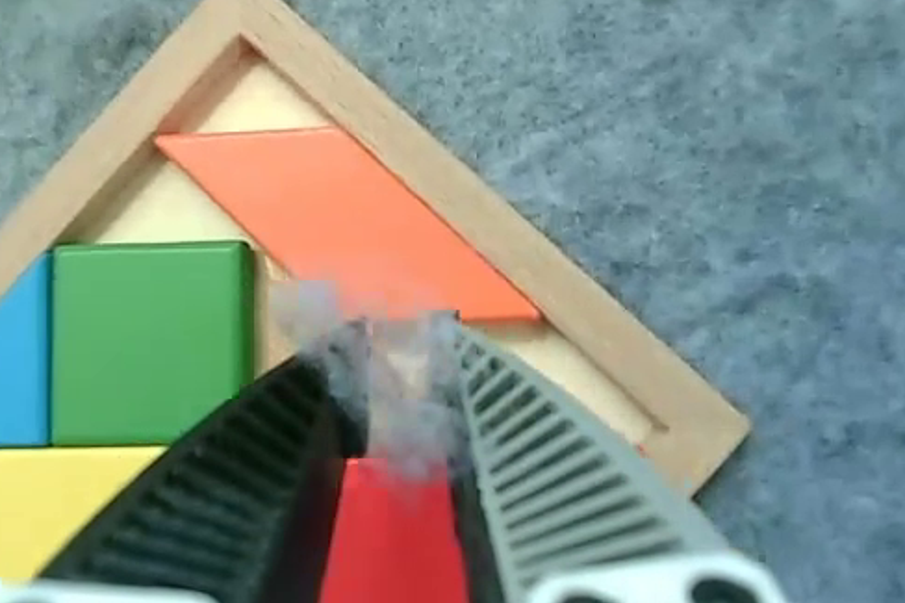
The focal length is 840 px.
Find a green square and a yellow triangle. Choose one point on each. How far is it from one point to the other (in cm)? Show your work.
Green square: at (151, 327), depth ≈ 14.7 cm
Yellow triangle: at (6, 507), depth ≈ 14.7 cm
Difference across the image ≈ 4.0 cm
Depth difference = 14.7 - 14.7 = 0.0 cm
Distance = √(difference across the image² + depth difference²) = √(4.0² + 0.0²) = 4.0 cm
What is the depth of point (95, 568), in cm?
8.2
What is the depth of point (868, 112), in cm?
14.6
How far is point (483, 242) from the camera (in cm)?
14.4
